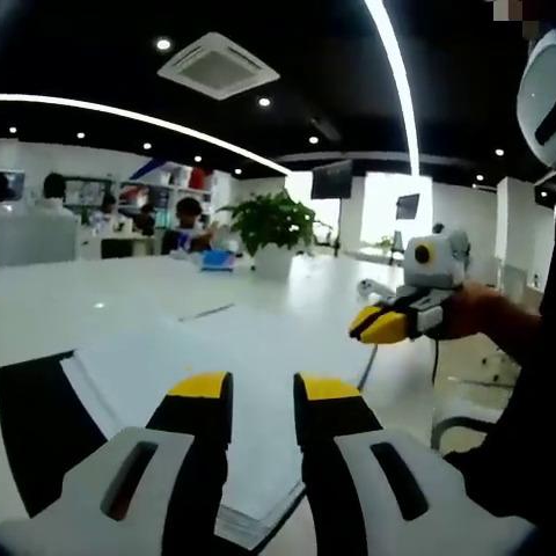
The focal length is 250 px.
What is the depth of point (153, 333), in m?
0.355
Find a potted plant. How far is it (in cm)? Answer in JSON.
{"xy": [272, 225], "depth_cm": 80.6}
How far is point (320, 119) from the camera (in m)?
3.496
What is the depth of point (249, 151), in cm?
530.8
